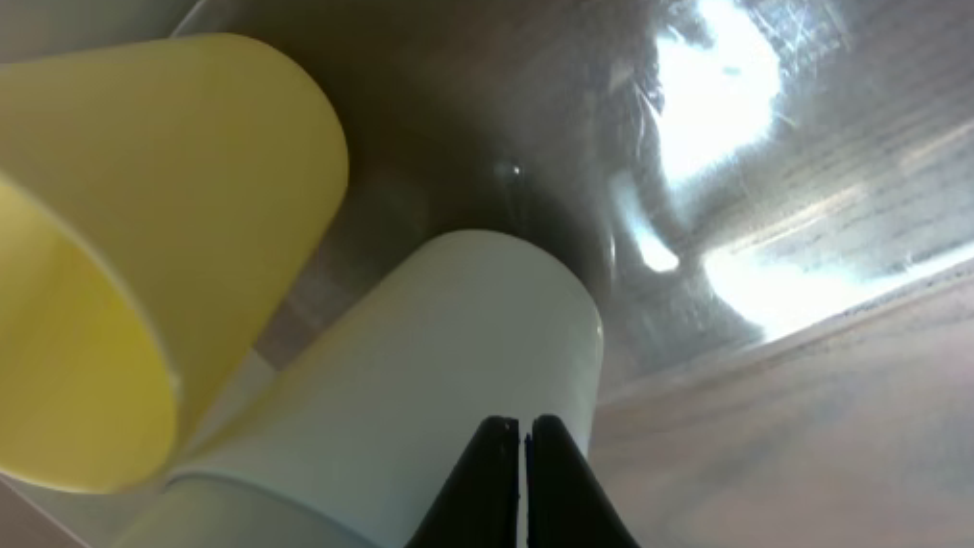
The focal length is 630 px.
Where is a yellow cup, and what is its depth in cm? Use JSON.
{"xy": [116, 177], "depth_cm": 8.9}
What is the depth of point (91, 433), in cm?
11.7
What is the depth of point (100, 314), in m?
0.134
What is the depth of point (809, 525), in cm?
19.9
